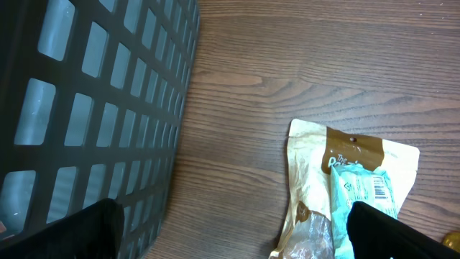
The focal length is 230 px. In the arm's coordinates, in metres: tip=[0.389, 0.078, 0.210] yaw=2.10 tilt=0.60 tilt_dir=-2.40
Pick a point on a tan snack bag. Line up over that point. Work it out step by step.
Tan snack bag: at (323, 147)
Going straight down, the gripper lands at: (252, 176)
Offset right in the image ≈ 0.083 m
Offset up in the image ≈ 0.036 m
Image right, in the arm's axes = (cos(yaw), sin(yaw)) = (cos(2.10), sin(2.10)) = (-0.505, 0.863)
Image up, in the arm's axes = (-sin(yaw), cos(yaw)) = (-0.863, -0.505)
Move = offset right × image right + offset up × image up = 0.083 × (-0.505, 0.863) + 0.036 × (-0.863, -0.505) = (-0.073, 0.053) m
New position = tip + move = (0.389, 0.078) + (-0.073, 0.053) = (0.316, 0.131) m
Length of the move = √((-0.073)² + 0.053²) = 0.090 m
Already lined up (within 0.02 m)? 0.090 ≥ 0.02, so no
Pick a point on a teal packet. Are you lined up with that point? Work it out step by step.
Teal packet: at (360, 184)
Going straight down, the gripper lands at: (252, 176)
Offset right in the image ≈ 0.116 m
Offset up in the image ≈ -0.004 m
Image right, in the arm's axes = (cos(yaw), sin(yaw)) = (cos(2.10), sin(2.10)) = (-0.505, 0.863)
Image up, in the arm's axes = (-sin(yaw), cos(yaw)) = (-0.863, -0.505)
Move = offset right × image right + offset up × image up = 0.116 × (-0.505, 0.863) + (-0.004) × (-0.863, -0.505) = (-0.055, 0.102) m
New position = tip + move = (0.389, 0.078) + (-0.055, 0.102) = (0.334, 0.180) m
Length of the move = √((-0.055)² + 0.102²) = 0.116 m
Lined up (within 0.02 m)? 0.116 ≥ 0.02, so no
